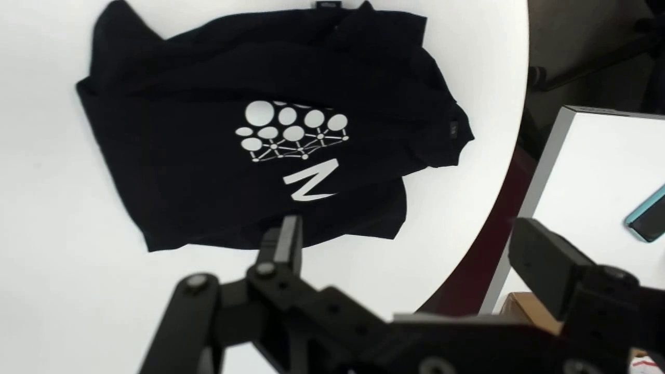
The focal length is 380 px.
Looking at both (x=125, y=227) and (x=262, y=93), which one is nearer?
(x=262, y=93)

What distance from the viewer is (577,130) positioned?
478 mm

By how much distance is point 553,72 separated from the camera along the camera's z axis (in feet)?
3.91

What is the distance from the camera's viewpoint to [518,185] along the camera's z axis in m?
0.55

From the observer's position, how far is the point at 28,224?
1.458ft

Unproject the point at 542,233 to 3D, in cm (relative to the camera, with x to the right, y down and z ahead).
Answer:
(7.7, 1.7, 14.1)

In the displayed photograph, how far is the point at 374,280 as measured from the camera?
546 mm

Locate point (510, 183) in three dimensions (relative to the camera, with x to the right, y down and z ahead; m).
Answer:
(0.259, -0.008, 0.557)

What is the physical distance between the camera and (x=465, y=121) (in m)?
0.45

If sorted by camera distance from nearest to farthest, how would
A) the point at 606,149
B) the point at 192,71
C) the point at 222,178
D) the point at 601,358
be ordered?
the point at 601,358 → the point at 192,71 → the point at 222,178 → the point at 606,149

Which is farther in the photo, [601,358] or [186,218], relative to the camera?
[186,218]

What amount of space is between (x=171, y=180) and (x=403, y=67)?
277 millimetres

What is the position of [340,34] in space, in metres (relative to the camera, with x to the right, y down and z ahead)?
(0.007, -0.151, 0.372)

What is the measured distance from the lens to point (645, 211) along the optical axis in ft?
1.79

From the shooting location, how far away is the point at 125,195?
0.42m

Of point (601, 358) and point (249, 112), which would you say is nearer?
point (601, 358)

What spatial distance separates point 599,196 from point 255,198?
1.533 feet

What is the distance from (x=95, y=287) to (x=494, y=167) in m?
0.54

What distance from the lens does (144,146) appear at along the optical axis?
384mm

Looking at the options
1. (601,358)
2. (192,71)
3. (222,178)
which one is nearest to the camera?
(601,358)

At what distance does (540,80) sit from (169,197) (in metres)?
1.14

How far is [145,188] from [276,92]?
185 millimetres

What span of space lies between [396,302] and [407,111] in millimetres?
303
